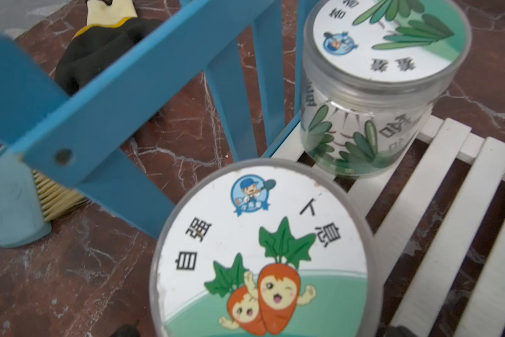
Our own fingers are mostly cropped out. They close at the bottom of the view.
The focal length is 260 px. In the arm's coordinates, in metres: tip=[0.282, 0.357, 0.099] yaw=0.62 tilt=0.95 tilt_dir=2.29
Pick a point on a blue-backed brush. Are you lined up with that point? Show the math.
Blue-backed brush: pixel (8, 204)
Where the gripper would land, going straight down: (263, 336)
Gap right in the image ≈ -0.251 m
Gap up in the image ≈ 0.098 m
Image right, in the arm's axes = (cos(yaw), sin(yaw)) = (cos(0.62), sin(0.62)) = (0.814, 0.581)
Image up, in the arm's axes = (-sin(yaw), cos(yaw)) = (-0.581, 0.814)
Move = gap right × image right + gap up × image up = -0.251 × (0.814, 0.581) + 0.098 × (-0.581, 0.814) = (-0.261, -0.066) m
New position = tip + move = (0.282, 0.357) + (-0.261, -0.066) = (0.021, 0.291) m
Length of the move = √((-0.261)² + (-0.066)²) = 0.269 m
Lined up (within 0.02 m)? 0.269 ≥ 0.02, so no
